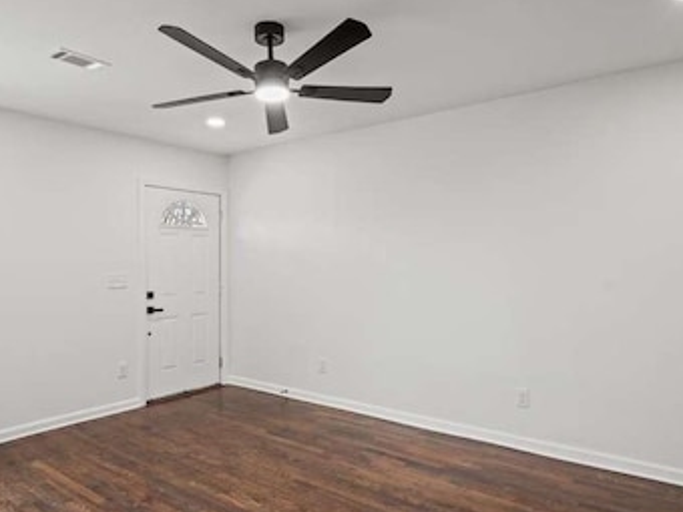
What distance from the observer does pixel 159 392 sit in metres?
5.10

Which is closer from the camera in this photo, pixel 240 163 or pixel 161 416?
pixel 161 416

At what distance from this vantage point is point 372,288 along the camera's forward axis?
472cm

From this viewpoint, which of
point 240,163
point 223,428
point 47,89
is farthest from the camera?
point 240,163

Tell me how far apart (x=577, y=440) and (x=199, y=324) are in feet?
12.4

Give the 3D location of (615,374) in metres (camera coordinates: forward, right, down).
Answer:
(3.53, 1.83, 0.80)

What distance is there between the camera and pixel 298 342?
17.2 feet

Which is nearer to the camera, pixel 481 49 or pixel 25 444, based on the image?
pixel 481 49

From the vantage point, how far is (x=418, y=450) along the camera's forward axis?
3833mm

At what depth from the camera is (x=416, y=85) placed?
369cm

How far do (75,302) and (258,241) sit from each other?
1.92 m

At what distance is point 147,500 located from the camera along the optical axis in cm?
296

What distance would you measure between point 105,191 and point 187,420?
2.20m

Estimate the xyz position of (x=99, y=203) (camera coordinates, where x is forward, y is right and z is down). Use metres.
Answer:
(4.60, -2.21, -0.47)

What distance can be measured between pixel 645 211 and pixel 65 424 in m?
4.73

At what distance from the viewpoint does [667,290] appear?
3.35 meters

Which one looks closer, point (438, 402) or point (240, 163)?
point (438, 402)

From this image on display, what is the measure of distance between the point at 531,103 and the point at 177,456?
3643mm

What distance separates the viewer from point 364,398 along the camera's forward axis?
4738 mm

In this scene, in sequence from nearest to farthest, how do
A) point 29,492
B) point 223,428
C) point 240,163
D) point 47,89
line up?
point 29,492 → point 47,89 → point 223,428 → point 240,163

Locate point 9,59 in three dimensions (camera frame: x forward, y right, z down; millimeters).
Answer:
(3063, -2012, -1183)

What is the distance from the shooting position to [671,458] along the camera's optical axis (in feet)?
10.9

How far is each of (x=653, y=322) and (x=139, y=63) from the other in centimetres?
363
